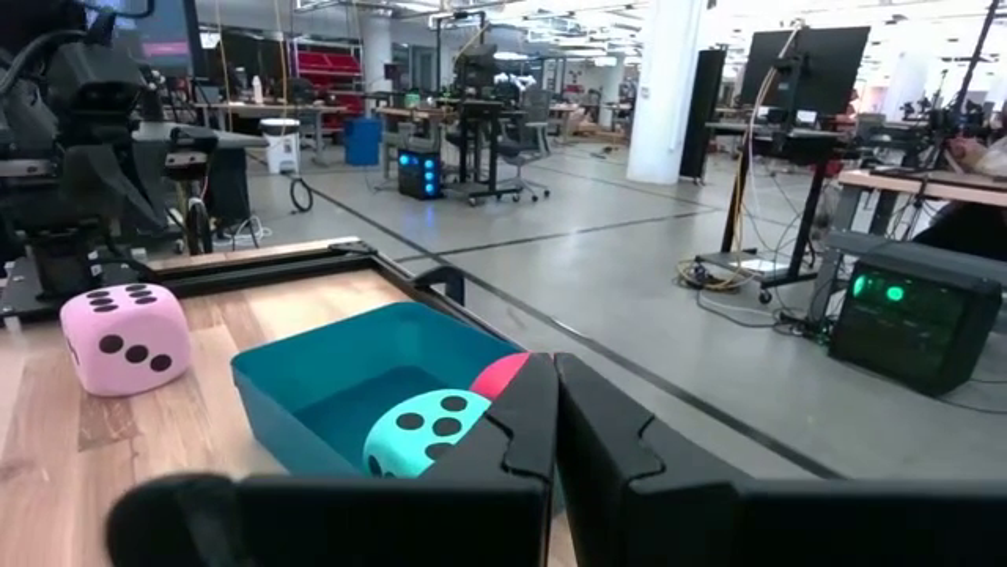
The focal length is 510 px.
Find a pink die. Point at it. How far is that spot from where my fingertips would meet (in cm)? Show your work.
Where the fingertips would meet: at (553, 372), depth ≈ 10.9 cm
Pink die: at (128, 334), depth ≈ 43.6 cm
Forward = object depth - fingertip depth = 43.6 - 10.9 = 32.7 cm
Right of the fingertips ≈ -33.5 cm
Down from the fingertips ≈ 2.4 cm
Total distance = √(forward² + right² + down²) = √(32.7² + (-33.5)² + 2.4²) = 46.9 cm
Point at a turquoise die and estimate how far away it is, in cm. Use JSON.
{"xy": [422, 429], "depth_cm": 30.6}
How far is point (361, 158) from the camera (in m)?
6.030
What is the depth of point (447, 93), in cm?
509.8
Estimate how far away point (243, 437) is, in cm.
41.3
